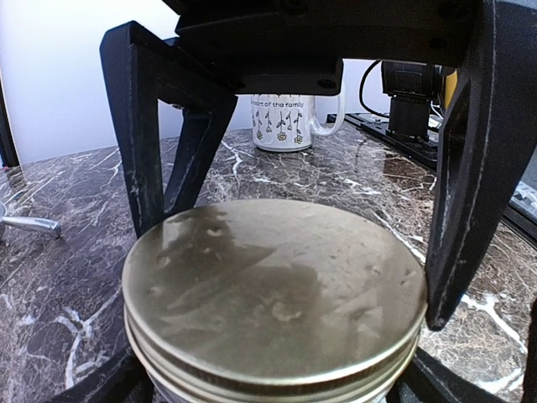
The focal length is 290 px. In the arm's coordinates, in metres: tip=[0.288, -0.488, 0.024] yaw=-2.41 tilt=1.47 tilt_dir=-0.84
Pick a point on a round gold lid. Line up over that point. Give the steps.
Round gold lid: at (260, 291)
Where the gripper would land: (268, 355)
Error right in the picture ≈ -0.001 m
Error up in the picture ≈ -0.009 m (as if seen from straight overhead; perspective puts the point's pixel above the landing spot)
Picture right, in the arm's axes = (cos(yaw), sin(yaw)) = (cos(-2.41), sin(-2.41)) = (-0.744, -0.668)
Picture up, in the arm's axes = (-sin(yaw), cos(yaw)) = (0.668, -0.744)
Move = error right · picture right + error up · picture up = -0.001 · (-0.744, -0.668) + (-0.009) · (0.668, -0.744) = (-0.005, 0.007) m
Goal = tip + move = (0.288, -0.488) + (-0.005, 0.007) = (0.283, -0.481) m
Distance to move = √((-0.005)² + 0.007²) = 0.009 m
Already lined up (within 0.02 m)? 0.009 < 0.02, so yes
